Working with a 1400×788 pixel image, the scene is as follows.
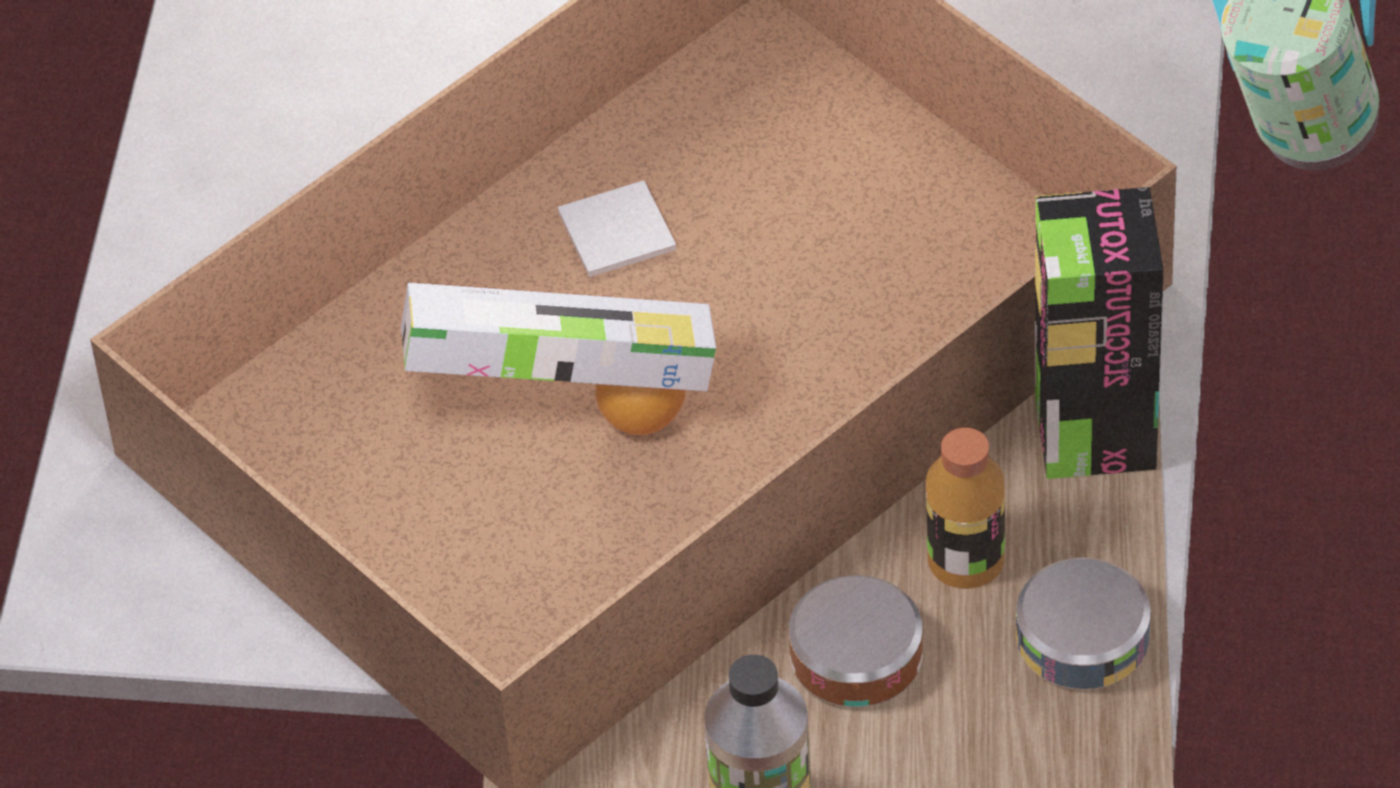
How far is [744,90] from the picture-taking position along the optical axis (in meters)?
3.596

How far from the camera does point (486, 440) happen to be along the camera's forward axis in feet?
11.175

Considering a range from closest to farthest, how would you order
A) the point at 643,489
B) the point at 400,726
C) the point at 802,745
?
the point at 802,745 → the point at 643,489 → the point at 400,726

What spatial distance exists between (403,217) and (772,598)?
0.398 m

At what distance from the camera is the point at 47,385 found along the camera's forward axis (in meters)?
4.272

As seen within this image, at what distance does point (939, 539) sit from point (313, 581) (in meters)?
0.401

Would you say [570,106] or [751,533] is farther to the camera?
[570,106]

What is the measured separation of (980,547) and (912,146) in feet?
1.265

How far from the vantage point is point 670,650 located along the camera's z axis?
128.15 inches

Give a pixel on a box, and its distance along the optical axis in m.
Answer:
[1098, 331], 3.253 m

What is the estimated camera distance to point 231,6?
367.7cm

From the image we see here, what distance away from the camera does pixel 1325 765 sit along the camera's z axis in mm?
3968

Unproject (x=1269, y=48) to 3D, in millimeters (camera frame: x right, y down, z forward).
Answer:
(372, -226, 3351)

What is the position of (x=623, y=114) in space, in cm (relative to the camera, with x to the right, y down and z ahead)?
(-5.4, -19.6, 358.7)

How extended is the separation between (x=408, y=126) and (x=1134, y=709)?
634mm

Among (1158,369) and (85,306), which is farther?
(85,306)

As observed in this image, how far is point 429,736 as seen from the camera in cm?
402.5

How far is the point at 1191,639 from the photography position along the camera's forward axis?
4.051m
